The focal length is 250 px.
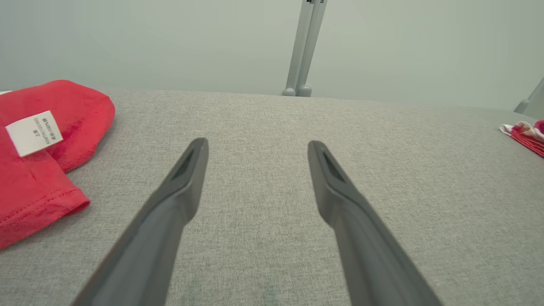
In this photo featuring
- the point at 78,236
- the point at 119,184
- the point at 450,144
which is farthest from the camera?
the point at 450,144

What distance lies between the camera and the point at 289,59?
2.135 ft

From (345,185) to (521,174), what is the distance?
0.346 metres

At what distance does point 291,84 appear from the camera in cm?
70.2

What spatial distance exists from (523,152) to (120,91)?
0.556 m

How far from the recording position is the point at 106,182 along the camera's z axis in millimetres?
195

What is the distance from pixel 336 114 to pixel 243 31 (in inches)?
14.14

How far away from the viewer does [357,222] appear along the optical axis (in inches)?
2.82

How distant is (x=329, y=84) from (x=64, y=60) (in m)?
0.690

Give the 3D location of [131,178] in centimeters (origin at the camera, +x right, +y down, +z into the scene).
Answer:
(-11.8, 2.2, 20.1)

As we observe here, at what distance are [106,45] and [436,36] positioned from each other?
0.875 m

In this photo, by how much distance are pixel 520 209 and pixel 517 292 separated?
0.341 feet

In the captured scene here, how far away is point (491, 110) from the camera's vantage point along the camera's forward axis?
498mm

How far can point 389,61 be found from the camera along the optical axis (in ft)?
2.417

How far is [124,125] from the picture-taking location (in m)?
0.255

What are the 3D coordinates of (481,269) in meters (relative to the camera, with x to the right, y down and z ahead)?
(0.154, 0.086, 0.197)

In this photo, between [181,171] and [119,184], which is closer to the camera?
[181,171]

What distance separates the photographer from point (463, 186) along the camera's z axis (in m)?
0.266

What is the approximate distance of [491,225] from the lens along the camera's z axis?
0.231 meters

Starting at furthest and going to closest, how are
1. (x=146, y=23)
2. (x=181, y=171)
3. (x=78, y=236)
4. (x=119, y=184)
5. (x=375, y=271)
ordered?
(x=146, y=23), (x=119, y=184), (x=78, y=236), (x=181, y=171), (x=375, y=271)

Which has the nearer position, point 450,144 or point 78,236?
point 78,236

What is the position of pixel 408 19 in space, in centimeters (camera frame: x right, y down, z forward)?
(36.2, -35.6, 66.5)
